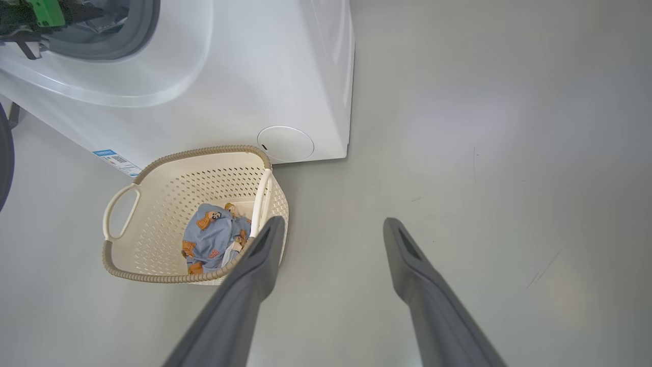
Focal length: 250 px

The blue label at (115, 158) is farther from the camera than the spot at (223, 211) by 11 cm.
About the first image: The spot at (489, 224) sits 39 cm from the camera.
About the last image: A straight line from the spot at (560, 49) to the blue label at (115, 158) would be 104 cm long.
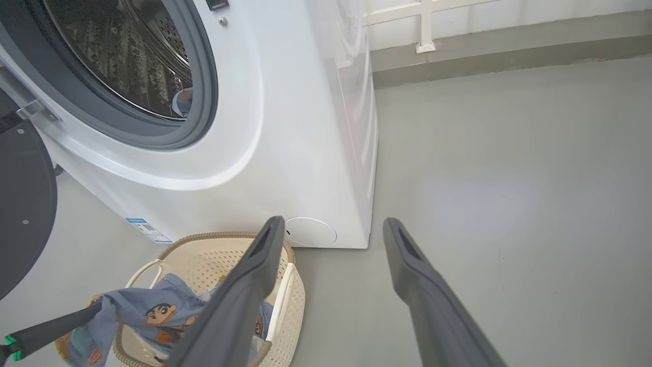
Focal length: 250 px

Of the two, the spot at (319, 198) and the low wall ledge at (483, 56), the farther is the low wall ledge at (483, 56).
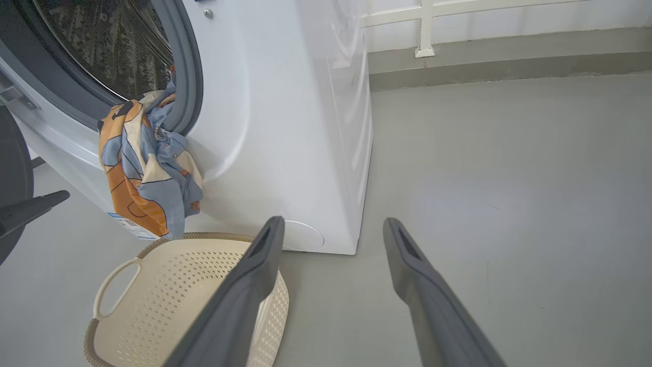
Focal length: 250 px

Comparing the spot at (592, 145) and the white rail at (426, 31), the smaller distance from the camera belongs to the spot at (592, 145).
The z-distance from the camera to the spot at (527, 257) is 43 cm.
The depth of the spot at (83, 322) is 53 cm.
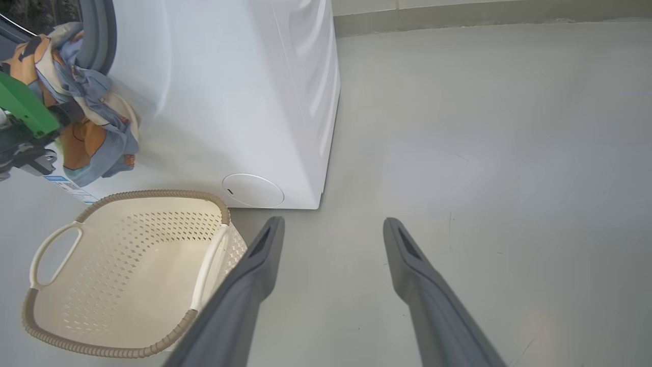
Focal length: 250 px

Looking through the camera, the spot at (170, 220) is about 44 cm away.
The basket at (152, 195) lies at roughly 41 cm from the camera.
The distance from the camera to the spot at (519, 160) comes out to 49 cm.
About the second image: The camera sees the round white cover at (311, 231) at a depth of 48 cm.
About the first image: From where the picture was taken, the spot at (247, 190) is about 52 cm away.
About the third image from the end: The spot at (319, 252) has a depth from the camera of 54 cm.
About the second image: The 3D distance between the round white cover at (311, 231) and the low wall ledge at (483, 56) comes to 87 cm.
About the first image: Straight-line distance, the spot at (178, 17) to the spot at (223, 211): 31 cm.
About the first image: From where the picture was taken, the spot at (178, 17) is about 30 cm away.
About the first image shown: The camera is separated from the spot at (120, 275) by 35 cm.
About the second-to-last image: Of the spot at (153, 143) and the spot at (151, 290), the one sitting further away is the spot at (151, 290).
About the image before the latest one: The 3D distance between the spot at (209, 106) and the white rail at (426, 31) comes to 87 cm.
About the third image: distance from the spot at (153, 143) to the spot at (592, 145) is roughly 91 cm
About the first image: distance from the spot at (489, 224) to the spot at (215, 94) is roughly 47 cm
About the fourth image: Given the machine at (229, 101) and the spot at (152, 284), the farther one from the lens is the spot at (152, 284).
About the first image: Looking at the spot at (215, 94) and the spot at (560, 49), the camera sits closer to the spot at (215, 94).
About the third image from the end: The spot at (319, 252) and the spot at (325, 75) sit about 38 cm from each other.
